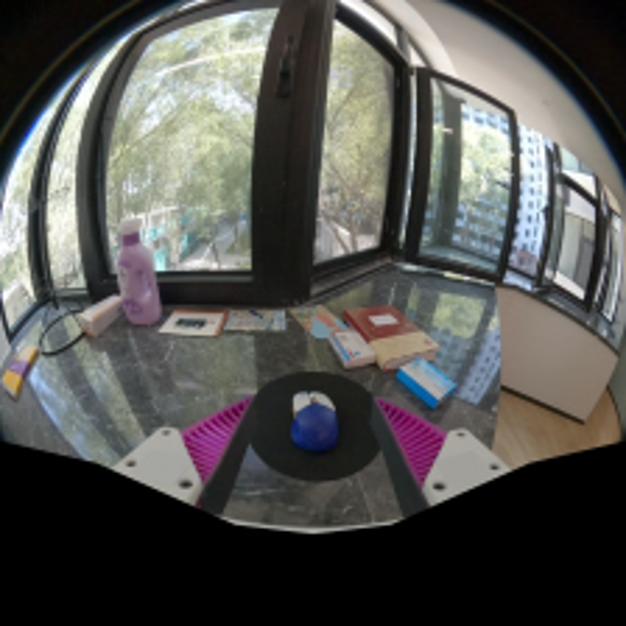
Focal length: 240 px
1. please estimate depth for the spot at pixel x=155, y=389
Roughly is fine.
Its depth is about 36 cm.
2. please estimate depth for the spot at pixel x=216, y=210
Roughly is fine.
Its depth is about 57 cm.
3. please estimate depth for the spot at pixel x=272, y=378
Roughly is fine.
Its depth is about 43 cm.
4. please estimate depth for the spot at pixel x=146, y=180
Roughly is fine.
Its depth is about 49 cm.
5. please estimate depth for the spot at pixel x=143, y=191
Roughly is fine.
Its depth is about 50 cm.
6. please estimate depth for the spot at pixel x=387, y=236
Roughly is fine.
Its depth is about 114 cm.
